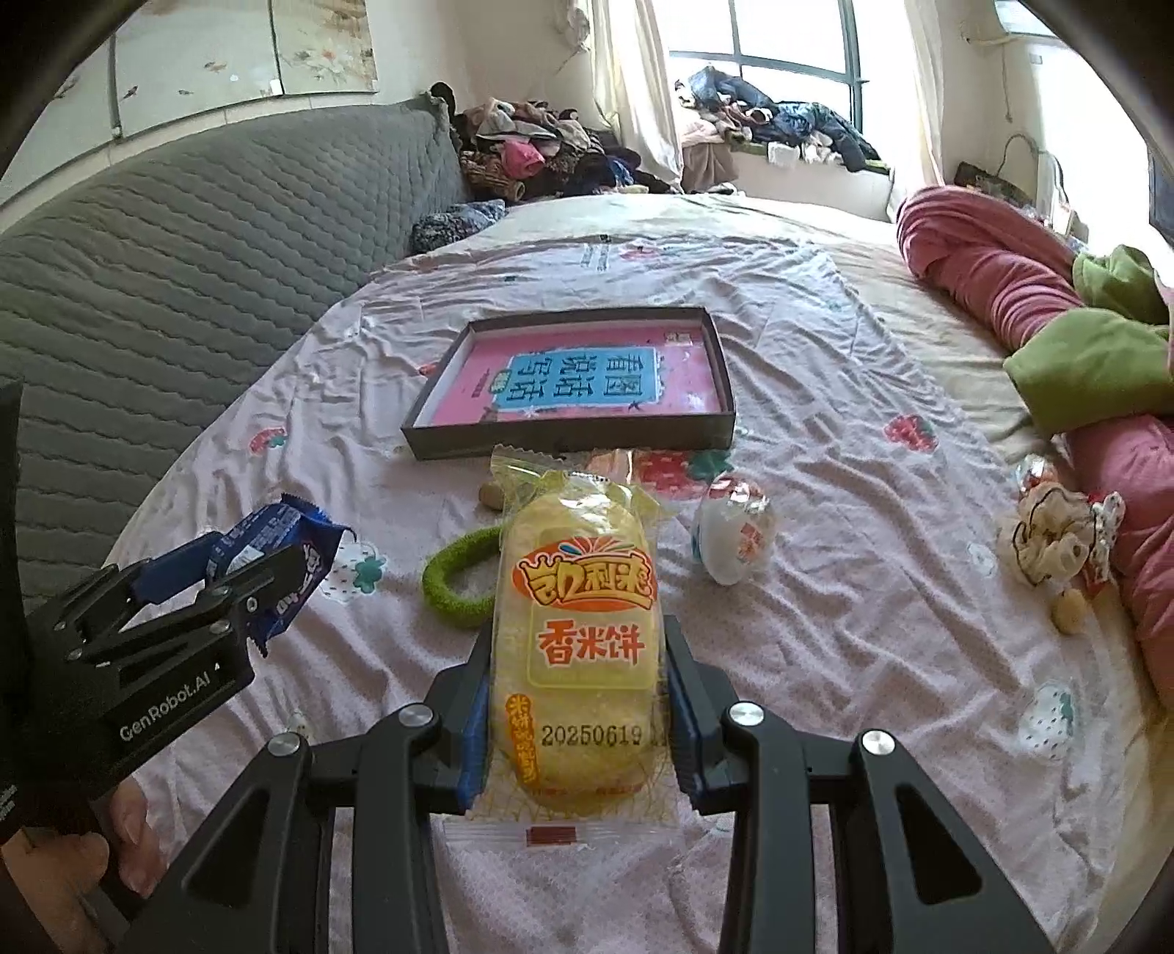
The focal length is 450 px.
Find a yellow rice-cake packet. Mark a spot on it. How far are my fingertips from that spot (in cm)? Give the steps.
Where the fingertips would meet: pixel (586, 637), depth ≈ 12.9 cm
Yellow rice-cake packet: pixel (577, 700), depth ≈ 8.6 cm
Forward = object depth − fingertip depth = 8.6 − 12.9 = -4.3 cm
Right of the fingertips ≈ -0.2 cm
Down from the fingertips ≈ 0.1 cm
Total distance = √(forward² + right² + down²) = √((-4.3)² + (-0.2)² + 0.1²) = 4.3 cm
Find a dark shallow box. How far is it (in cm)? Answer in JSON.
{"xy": [548, 382], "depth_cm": 46.0}
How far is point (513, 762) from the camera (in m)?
0.08
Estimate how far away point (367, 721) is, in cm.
22.4
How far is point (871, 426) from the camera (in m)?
0.36
